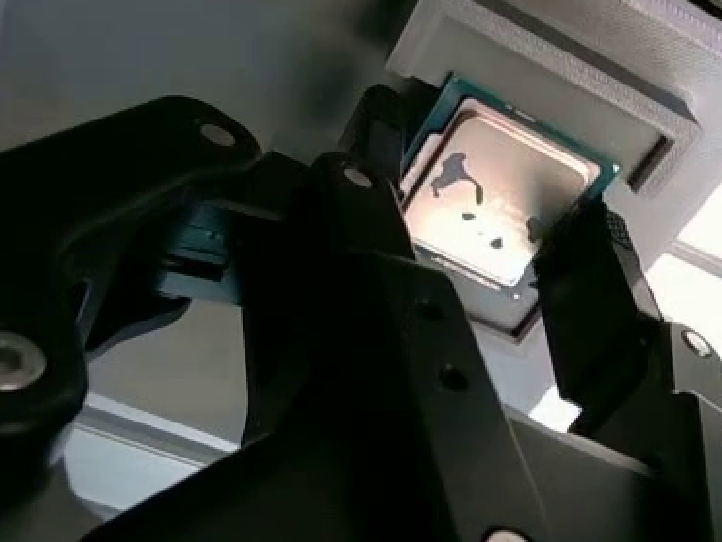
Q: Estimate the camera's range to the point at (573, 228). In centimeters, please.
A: 15 cm
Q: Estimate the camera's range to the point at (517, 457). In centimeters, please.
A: 7 cm
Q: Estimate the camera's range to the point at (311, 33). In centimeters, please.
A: 14 cm
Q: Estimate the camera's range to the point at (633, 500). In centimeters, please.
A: 8 cm
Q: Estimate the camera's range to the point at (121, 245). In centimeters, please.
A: 9 cm
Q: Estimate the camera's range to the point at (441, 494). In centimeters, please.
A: 7 cm
